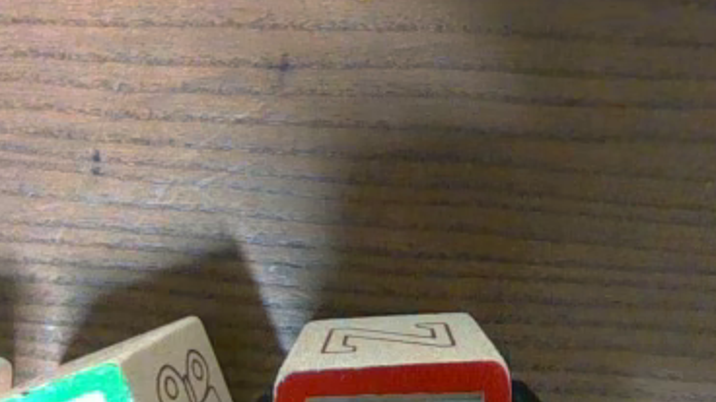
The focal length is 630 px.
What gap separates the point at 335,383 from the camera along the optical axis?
0.261 feet

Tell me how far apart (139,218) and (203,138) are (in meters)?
0.019

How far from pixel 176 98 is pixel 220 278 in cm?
3.3

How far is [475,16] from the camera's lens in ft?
0.353

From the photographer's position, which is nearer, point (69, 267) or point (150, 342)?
point (150, 342)

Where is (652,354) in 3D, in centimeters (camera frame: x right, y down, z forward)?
(5.0, 2.6, 10.5)

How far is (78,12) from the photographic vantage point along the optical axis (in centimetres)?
11.6

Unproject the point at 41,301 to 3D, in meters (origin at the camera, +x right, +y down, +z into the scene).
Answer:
(-0.058, 0.019, 0.117)

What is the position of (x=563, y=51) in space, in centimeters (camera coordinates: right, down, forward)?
(3.5, -2.5, 10.6)

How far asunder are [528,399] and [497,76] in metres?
0.053

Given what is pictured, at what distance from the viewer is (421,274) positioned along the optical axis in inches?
4.30

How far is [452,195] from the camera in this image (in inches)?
4.27

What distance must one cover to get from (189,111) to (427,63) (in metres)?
0.043

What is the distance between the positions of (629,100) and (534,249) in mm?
30

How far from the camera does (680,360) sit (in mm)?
104

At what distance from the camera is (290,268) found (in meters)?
0.112

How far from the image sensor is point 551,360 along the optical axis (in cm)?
10.7

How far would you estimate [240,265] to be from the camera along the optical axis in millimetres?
113

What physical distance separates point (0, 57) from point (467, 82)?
0.085 m

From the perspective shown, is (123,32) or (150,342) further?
(123,32)
